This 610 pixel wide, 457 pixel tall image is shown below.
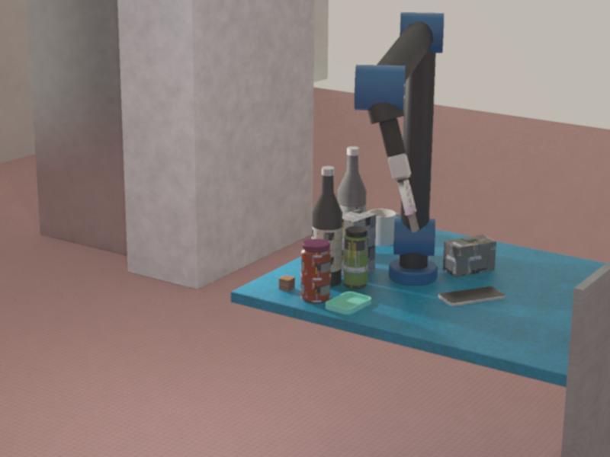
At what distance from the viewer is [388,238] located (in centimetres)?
357.9

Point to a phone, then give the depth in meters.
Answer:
(471,295), 3.202 meters

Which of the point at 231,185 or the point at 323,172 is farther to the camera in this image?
the point at 231,185

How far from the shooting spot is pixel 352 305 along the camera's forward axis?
3.15 metres

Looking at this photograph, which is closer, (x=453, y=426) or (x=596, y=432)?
(x=596, y=432)

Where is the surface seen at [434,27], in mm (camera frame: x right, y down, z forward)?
(304, -475, 3068)

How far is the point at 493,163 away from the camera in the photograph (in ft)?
22.47

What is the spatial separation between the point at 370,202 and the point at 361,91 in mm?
3458

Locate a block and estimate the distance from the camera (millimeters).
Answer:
(287, 283), 3237 millimeters

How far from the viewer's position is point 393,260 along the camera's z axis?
3.36 meters

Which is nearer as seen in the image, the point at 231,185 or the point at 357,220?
the point at 357,220

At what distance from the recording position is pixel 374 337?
119.51 inches

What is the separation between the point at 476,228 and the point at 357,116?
7.197 ft

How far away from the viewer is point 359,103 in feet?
8.95

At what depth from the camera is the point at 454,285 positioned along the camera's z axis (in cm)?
329.5

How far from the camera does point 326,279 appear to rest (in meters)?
3.15

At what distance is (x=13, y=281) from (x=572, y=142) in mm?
3489

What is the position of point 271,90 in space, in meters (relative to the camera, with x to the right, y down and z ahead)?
(-0.136, -0.556, 5.230)

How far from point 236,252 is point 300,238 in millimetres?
475
